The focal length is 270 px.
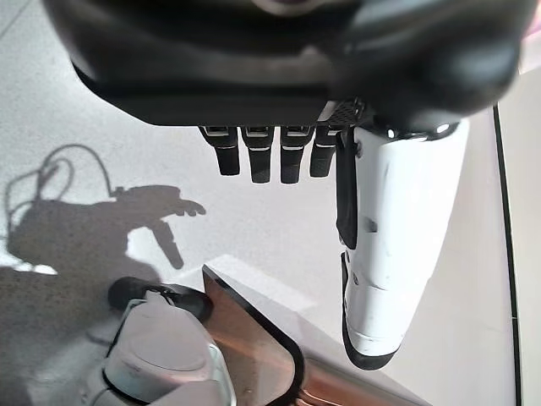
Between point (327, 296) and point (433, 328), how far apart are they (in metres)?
0.611

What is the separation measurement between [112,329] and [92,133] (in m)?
0.332

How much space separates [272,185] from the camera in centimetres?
67.7

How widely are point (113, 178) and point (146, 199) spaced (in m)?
0.064

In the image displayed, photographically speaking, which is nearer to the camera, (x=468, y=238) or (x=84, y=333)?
(x=84, y=333)

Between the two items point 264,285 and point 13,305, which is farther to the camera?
point 264,285

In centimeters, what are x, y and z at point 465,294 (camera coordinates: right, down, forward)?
(84.7, 43.7, 122.6)

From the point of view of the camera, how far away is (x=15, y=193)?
1.321 feet

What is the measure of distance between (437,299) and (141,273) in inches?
43.83

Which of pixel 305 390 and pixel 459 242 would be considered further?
pixel 459 242

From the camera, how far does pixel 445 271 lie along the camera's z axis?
1.168 meters

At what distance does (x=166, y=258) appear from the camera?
0.508 m

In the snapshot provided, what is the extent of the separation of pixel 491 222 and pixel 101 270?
6.054 ft

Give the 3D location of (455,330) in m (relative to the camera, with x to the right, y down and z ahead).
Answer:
(0.737, 0.550, 1.127)

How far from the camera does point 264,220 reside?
25.53 inches

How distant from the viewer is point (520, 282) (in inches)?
56.11

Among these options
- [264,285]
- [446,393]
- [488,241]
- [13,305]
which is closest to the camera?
[13,305]

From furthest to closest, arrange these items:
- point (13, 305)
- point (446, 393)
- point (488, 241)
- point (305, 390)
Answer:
point (488, 241) > point (446, 393) > point (13, 305) > point (305, 390)

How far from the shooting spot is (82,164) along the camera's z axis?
1.495 ft

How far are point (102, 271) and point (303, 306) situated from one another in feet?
1.473

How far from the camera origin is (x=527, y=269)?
1419mm

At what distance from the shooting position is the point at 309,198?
2.445ft

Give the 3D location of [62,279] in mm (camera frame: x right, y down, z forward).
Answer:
(-330, 125, 417)
